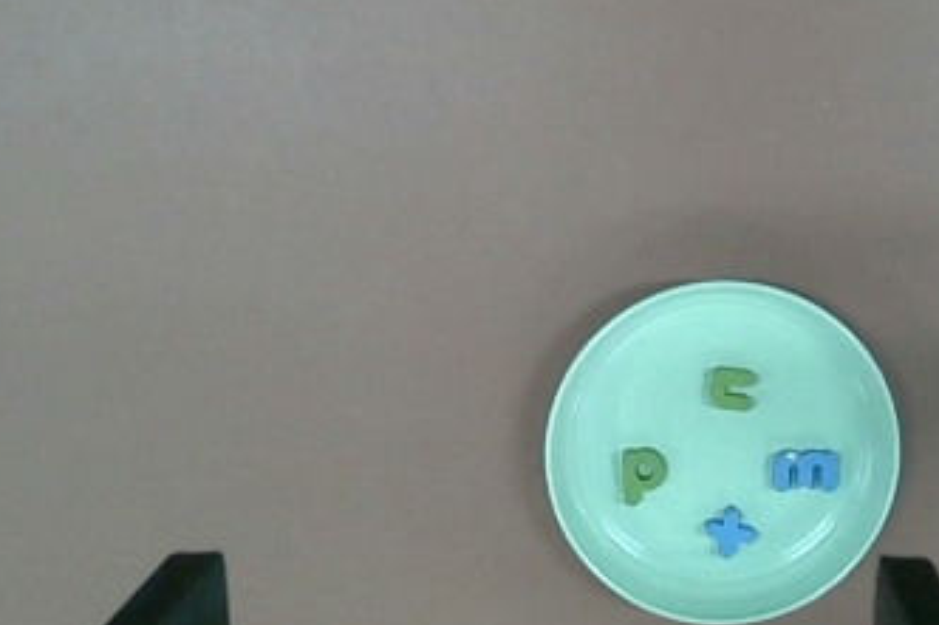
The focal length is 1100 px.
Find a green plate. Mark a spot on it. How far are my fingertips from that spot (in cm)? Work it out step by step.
Where the fingertips would meet: at (551, 618), depth ~ 16.4 cm
Green plate: at (719, 419), depth ~ 63.4 cm
Ahead = object depth - fingertip depth = 63.4 - 16.4 = 47.0 cm
Right of the fingertips ~ 6.8 cm
Down from the fingertips ~ 6.2 cm
Distance = sqrt(ahead**2 + right**2 + down**2) = sqrt(47.0**2 + 6.8**2 + 6.2**2) = 47.9 cm
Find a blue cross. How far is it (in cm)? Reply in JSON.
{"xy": [728, 530], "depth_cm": 63.4}
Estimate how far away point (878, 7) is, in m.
0.624
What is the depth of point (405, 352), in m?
0.634
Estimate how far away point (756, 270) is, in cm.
63.5
